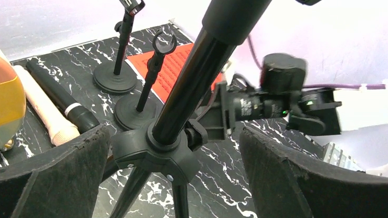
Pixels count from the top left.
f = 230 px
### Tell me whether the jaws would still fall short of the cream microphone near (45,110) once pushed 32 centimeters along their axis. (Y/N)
N

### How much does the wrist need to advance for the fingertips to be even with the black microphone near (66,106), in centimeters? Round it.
20 centimeters

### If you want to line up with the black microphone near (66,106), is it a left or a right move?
left

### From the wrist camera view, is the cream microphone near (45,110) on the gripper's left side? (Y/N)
Y

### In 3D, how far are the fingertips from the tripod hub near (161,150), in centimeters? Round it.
2 centimeters

